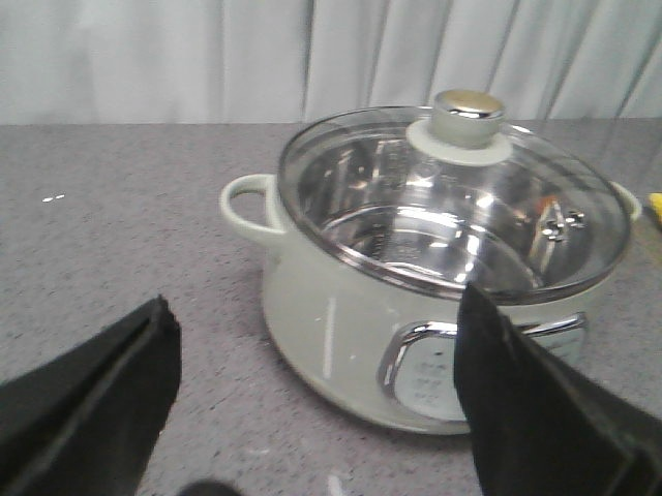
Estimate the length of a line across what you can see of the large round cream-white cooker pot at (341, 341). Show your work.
Physical span ≈ 26.1 cm
Edge pixels: (278, 350), (575, 156)
Span in pixels = √((575 - 278)² + (350 - 156)²) = 355 px
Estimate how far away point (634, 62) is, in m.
0.811
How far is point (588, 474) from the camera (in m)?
0.070
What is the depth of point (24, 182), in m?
0.548
